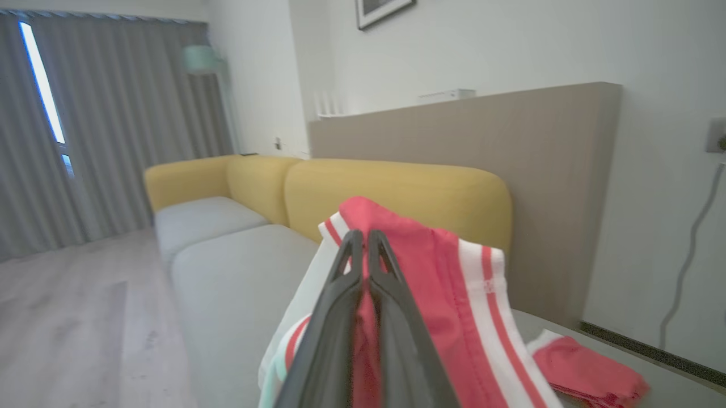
### Tell me how far into the scene the surface at (x=80, y=296) sits, measured from the camera. Write numbers in words.
one hundred sixty-one centimetres

### Say which is nearer to the lens: the surface at (x=164, y=178) or the yellow sofa backrest at (x=397, y=192).
the yellow sofa backrest at (x=397, y=192)

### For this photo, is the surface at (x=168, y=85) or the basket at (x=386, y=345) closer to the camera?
not in view

### Say the depth of the beige wall panel at (x=471, y=130). Write numbers in words.
ninety-four centimetres

### Give the depth of the surface at (x=242, y=81) relative to the camera. Write numbers in words.
two hundred fifty centimetres

